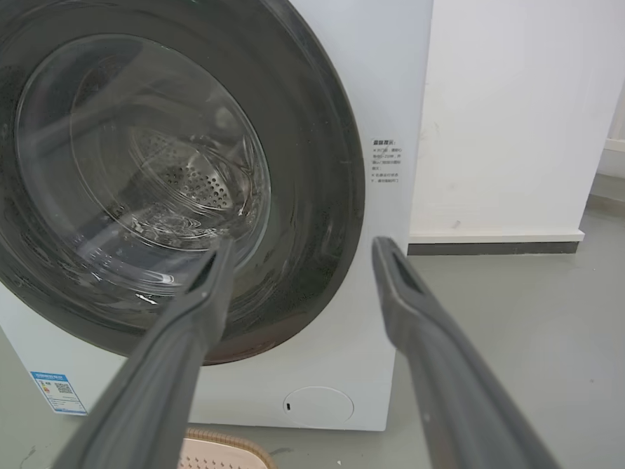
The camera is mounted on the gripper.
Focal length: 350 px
Compute the depth of the spot at pixel <320, 152> in camera coordinates. Reply in plain English. I'd say 32.0 cm.
Estimate how far from the lens the spot at pixel <454, 208> is. Reply in plain English. I'd say 99.5 cm.
How far away does the spot at pixel <608, 185> sit from the point where this was shot? Reply in plain English. That's 129.0 cm.
Camera distance of the spot at pixel <252, 221>? Reply in plain English. Somewhere near 41.7 cm.
Based on this photo, what's the distance between the spot at pixel <259, 89> and the spot at pixel <360, 347>? Reply in plain English. approx 35.9 cm
Could you check if the spot at pixel <259, 89> is closer to the camera than 10 cm? no
Estimate depth: the spot at pixel <360, 347>. Reply in plain English. 48.8 cm.
Depth of the spot at pixel <33, 35> from the viewer? Reply in plain English. Close to 30.9 cm.
